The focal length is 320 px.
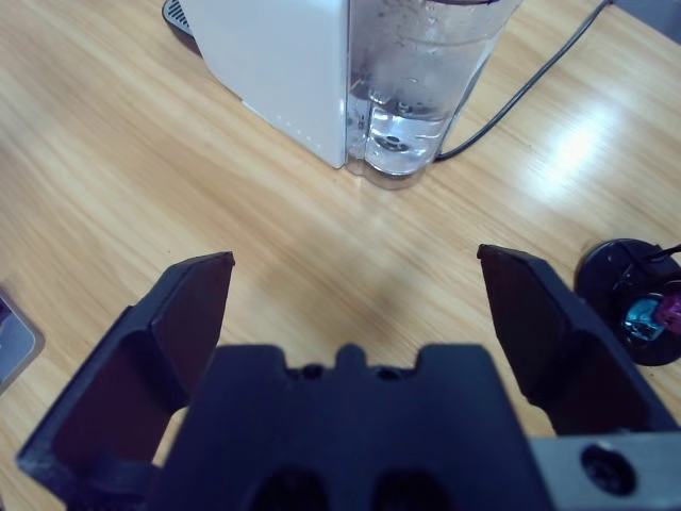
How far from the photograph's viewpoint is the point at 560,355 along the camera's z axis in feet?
0.25

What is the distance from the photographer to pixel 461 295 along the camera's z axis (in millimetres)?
270

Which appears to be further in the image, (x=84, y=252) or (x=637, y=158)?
(x=637, y=158)

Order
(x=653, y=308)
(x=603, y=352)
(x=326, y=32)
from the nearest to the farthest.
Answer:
(x=603, y=352) → (x=326, y=32) → (x=653, y=308)

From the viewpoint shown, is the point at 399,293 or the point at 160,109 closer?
the point at 399,293

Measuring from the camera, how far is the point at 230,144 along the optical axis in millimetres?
305

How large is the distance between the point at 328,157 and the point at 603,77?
12.99 inches

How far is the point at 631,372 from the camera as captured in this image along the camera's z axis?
0.06 meters

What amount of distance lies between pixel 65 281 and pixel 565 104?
50.8 centimetres

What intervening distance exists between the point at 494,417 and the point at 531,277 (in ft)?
0.18

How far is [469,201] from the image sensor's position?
0.30 meters

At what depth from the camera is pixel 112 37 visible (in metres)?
0.34

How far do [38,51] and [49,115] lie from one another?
104 millimetres

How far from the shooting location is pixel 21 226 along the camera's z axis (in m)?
0.27

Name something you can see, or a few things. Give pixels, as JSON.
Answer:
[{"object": "power cord", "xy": [522, 89]}, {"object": "water tank", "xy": [419, 69]}]

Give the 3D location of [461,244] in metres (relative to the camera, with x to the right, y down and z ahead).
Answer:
(0.100, -0.024, 0.284)

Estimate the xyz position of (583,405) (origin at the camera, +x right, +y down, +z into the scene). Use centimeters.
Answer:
(5.4, 3.1, 7.2)

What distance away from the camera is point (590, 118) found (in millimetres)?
328
